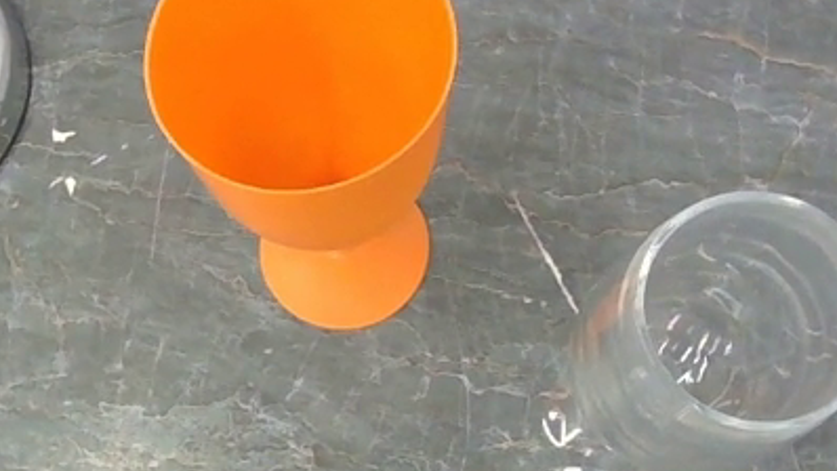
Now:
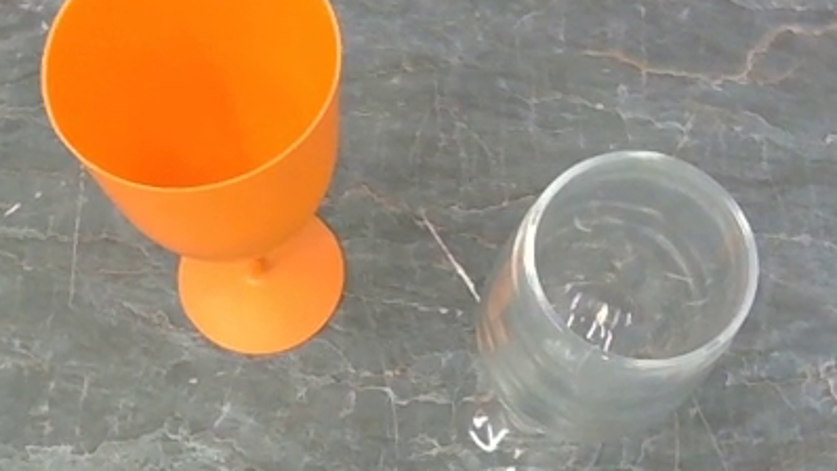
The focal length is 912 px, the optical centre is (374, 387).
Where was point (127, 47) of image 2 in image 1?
[231, 24]
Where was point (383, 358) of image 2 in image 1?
[461, 344]
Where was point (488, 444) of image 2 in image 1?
[560, 441]
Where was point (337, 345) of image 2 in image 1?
[416, 327]
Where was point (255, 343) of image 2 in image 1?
[333, 318]
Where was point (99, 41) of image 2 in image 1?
[204, 19]
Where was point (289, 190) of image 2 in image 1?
[388, 193]
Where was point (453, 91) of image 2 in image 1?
[558, 66]
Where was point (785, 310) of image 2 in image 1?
out of view
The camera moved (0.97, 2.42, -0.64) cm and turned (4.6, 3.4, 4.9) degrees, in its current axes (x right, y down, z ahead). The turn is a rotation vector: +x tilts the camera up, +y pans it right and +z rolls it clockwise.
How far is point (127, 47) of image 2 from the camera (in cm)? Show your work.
Match in image 1: (231, 24)
Lens distortion: small
With the camera's turn undone = (231, 24) rotated by (-4.6, -3.4, -4.9) degrees = (153, 118)
Parallax in y = 118 - 47 = 71 px
Pixels from centre = 118 - 387 = -269 px
Depth = (focal length * move down - pixels from centre * move ahead) / parallax = (912 * 2.42 - (-269) * (-0.64)) / 71 = (2207.04 - 172.16) / 71 = 2034.88 / 71 = 28.7 cm
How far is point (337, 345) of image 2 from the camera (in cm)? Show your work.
Match in image 1: (416, 327)
Lens distortion: small
With the camera's turn undone = (416, 327) rotated by (-4.6, -3.4, -4.9) degrees = (360, 399)
Parallax in y = 399 - 345 = 54 px
Pixels from centre = 399 - 387 = 12 px
Depth = (focal length * move down - pixels from centre * move ahead) / parallax = (912 * 2.42 - 12 * (-0.64)) / 54 = (2207.04 - (-7.68)) / 54 = 2214.72 / 54 = 41.0 cm
